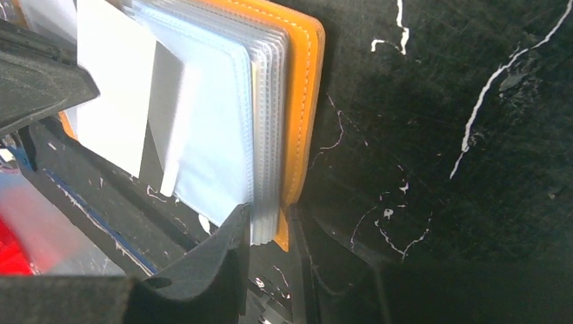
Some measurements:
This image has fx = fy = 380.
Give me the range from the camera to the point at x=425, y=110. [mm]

That's 106 mm.

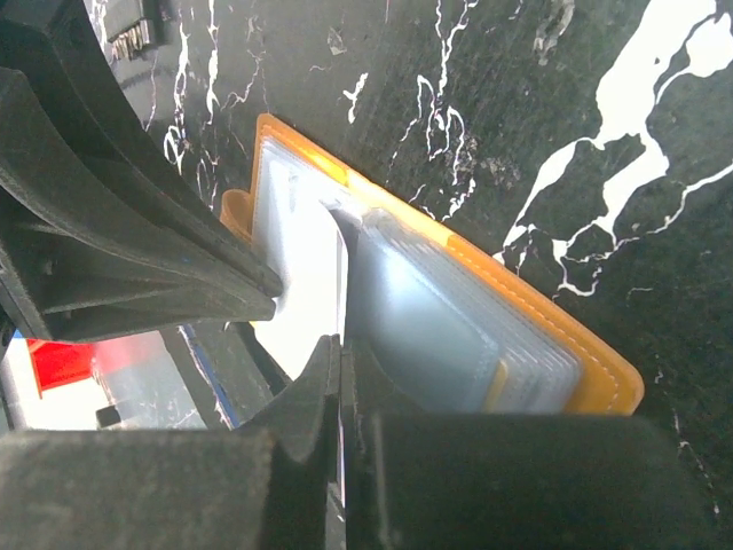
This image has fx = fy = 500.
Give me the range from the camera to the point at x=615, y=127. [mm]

That's 96 mm.

